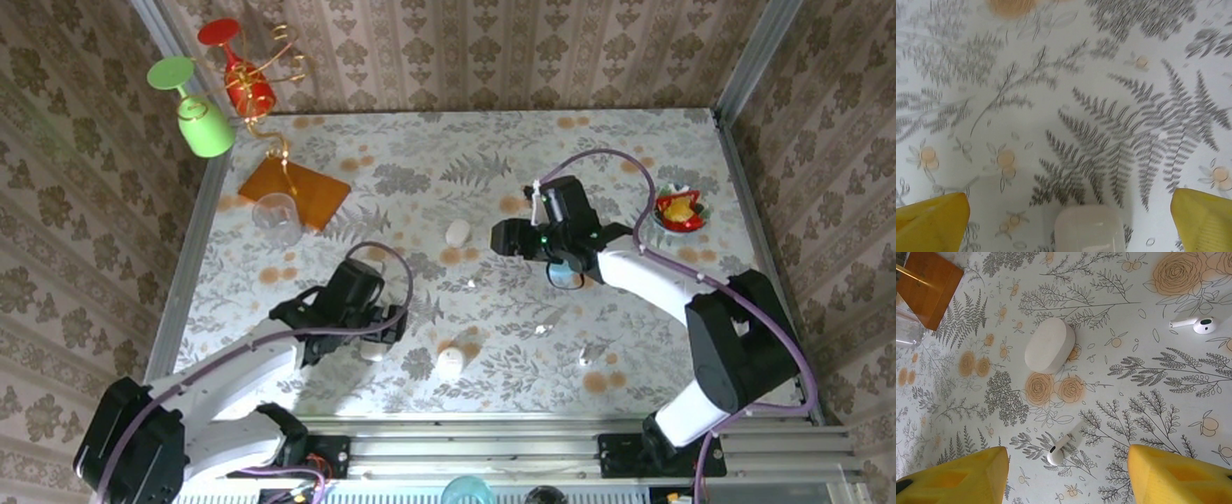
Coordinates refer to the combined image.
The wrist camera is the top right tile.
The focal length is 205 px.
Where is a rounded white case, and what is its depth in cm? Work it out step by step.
Position in the image: (1088, 229)
Edges: (1054, 228), (1123, 228)
Size in pixels = 1123 - 1054 = 69 px
True size ≈ 4.6 cm
Depth = focal length * true size / size in pixels = 205 * 4.6 / 69 = 13.7 cm
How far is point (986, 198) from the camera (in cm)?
14.6
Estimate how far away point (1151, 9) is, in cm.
16.1
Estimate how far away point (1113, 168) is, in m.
0.148
